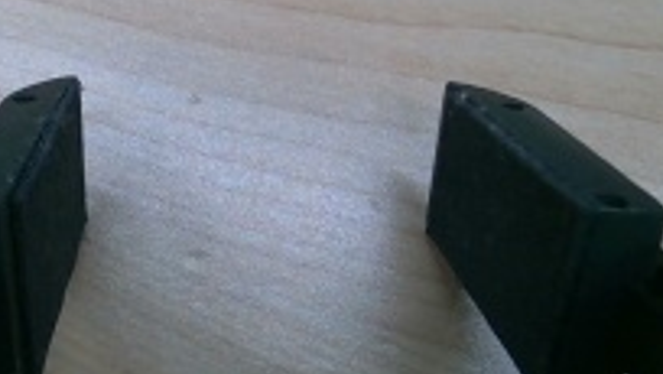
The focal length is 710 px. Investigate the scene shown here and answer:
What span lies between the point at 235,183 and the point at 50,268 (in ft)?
0.130

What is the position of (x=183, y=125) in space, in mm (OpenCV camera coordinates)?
(-24, -10, 114)

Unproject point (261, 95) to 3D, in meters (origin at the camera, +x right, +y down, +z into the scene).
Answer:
(-0.012, -0.015, 0.118)

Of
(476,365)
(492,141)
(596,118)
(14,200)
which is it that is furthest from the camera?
(596,118)

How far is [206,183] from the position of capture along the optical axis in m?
0.110

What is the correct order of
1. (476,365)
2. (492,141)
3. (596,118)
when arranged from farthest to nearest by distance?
(596,118) > (476,365) > (492,141)

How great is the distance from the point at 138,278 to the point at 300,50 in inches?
1.91

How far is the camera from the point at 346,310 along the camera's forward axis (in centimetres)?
10.7

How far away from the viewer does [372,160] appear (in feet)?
0.384

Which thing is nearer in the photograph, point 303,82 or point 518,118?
point 518,118

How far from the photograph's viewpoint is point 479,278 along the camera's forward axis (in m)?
0.091

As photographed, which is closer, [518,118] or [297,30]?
[518,118]

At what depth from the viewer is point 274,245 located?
10.8 centimetres

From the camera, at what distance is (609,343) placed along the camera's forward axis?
78 millimetres

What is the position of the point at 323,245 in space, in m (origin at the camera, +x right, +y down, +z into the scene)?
(-0.002, 0.009, 0.110)

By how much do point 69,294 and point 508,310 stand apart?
59 millimetres

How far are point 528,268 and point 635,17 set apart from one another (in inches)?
3.03

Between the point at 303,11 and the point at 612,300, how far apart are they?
73 mm

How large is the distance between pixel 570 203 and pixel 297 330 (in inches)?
1.78

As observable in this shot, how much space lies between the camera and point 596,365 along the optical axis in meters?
0.080

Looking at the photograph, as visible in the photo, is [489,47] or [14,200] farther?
[489,47]

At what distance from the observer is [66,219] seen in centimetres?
8.3

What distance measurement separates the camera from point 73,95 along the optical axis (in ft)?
0.287
